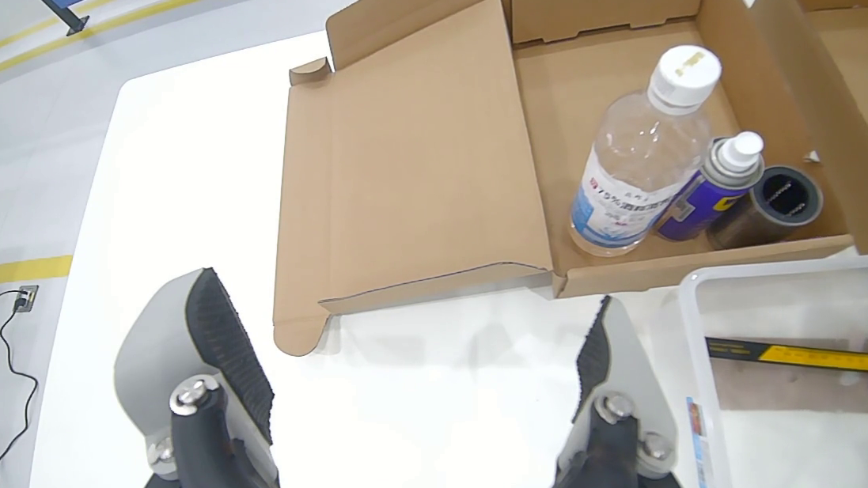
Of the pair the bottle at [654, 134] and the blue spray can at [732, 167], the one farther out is the blue spray can.
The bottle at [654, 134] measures 0.063 metres across.
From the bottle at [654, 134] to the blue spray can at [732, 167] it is 0.082 metres.
